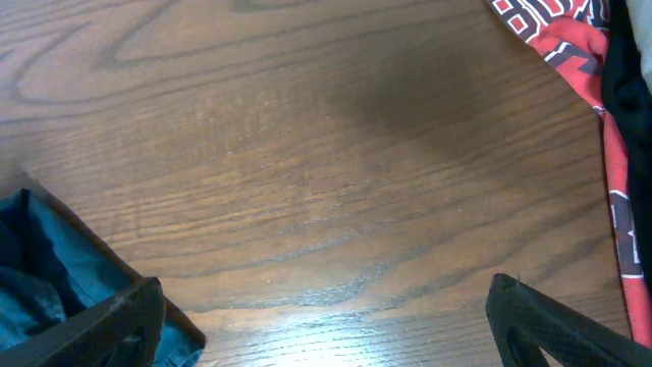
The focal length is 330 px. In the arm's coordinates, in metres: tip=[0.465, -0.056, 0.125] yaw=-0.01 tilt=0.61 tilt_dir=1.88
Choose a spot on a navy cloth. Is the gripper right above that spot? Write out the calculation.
Navy cloth: pixel (59, 276)
Where the gripper would land: (366, 263)
Offset right in the image ≈ -0.254 m
Offset up in the image ≈ -0.018 m
Image right, in the arm's axes = (cos(yaw), sin(yaw)) = (cos(-0.01), sin(-0.01)) = (1.000, -0.010)
Image up, in the arm's axes = (-sin(yaw), cos(yaw)) = (0.010, 1.000)
Move = offset right × image right + offset up × image up = -0.254 × (1.000, -0.010) + (-0.018) × (0.010, 1.000) = (-0.254, -0.015) m
Target = tip + move = (0.465, -0.056) + (-0.254, -0.015) = (0.211, -0.071) m
Distance to move = √((-0.254)² + (-0.015)²) = 0.254 m
Lined up (within 0.02 m)? 0.254 ≥ 0.02, so no
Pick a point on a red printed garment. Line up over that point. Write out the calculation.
Red printed garment: pixel (560, 25)
Where the gripper would land: (366, 263)
Offset right in the image ≈ 0.122 m
Offset up in the image ≈ 0.142 m
Image right, in the arm's axes = (cos(yaw), sin(yaw)) = (cos(-0.01), sin(-0.01)) = (1.000, -0.010)
Image up, in the arm's axes = (-sin(yaw), cos(yaw)) = (0.010, 1.000)
Move = offset right × image right + offset up × image up = 0.122 × (1.000, -0.010) + 0.142 × (0.010, 1.000) = (0.123, 0.141) m
Target = tip + move = (0.465, -0.056) + (0.123, 0.141) = (0.588, 0.085) m
Distance to move = √(0.123² + 0.141²) = 0.187 m
Lined up already (within 0.02 m)? 0.187 ≥ 0.02, so no
